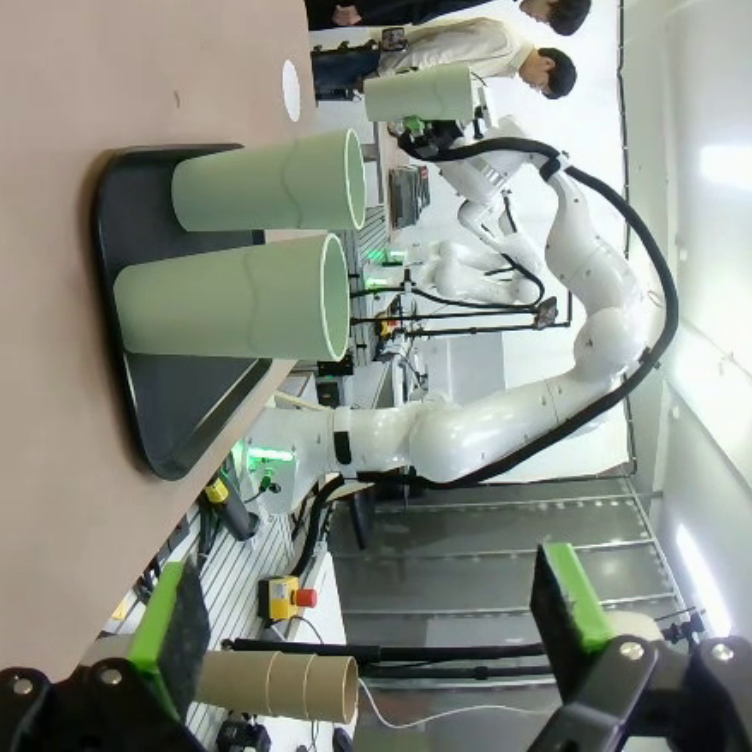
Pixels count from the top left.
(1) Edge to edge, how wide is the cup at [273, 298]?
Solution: About 7.2 cm.
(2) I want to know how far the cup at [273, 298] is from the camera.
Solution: About 37.8 cm.
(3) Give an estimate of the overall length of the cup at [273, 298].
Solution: About 16.4 cm.
